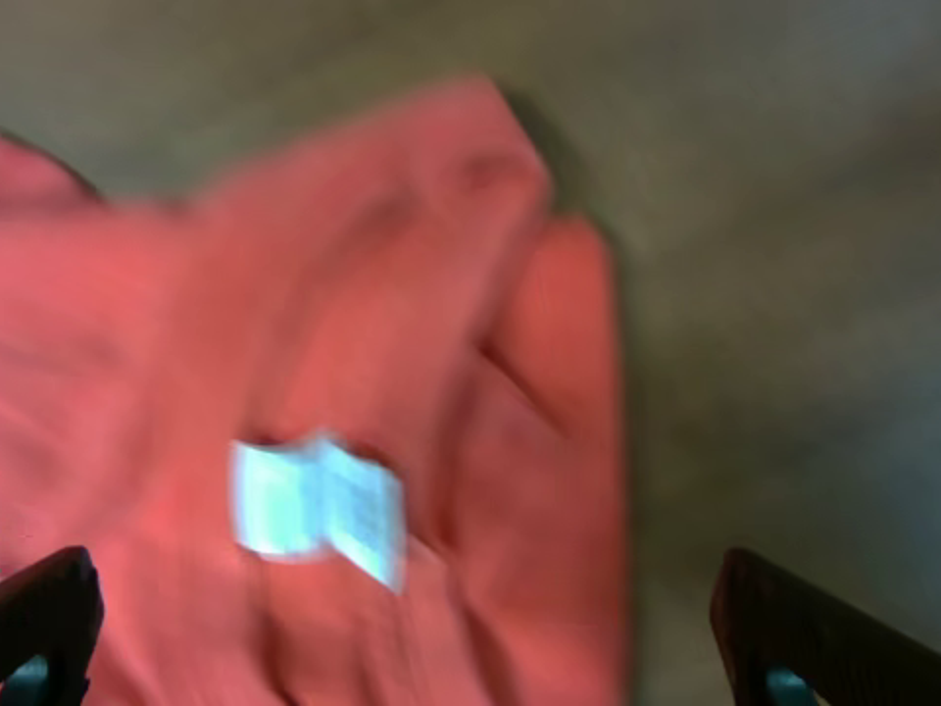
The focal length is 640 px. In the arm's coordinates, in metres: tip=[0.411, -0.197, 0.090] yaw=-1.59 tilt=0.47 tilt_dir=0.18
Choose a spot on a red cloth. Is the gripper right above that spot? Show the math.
Red cloth: at (363, 297)
Going straight down, the gripper lands at: (439, 468)
Gap right in the image ≈ -0.024 m
Gap up in the image ≈ 0.053 m
Image right, in the arm's axes = (cos(yaw), sin(yaw)) = (cos(-1.59), sin(-1.59)) = (-0.019, -1.000)
Image up, in the arm's axes = (-sin(yaw), cos(yaw)) = (1.000, -0.019)
Move = gap right * image right + gap up * image up = -0.024 * (-0.019, -1.000) + 0.053 * (1.000, -0.019) = (0.053, 0.023) m
Goal = tip + move = (0.411, -0.197) + (0.053, 0.023) = (0.464, -0.174) m
Distance to move = sqrt(0.053^2 + 0.023^2) = 0.058 m
Lined up (within 0.02 m)? 0.058 >= 0.02, so no
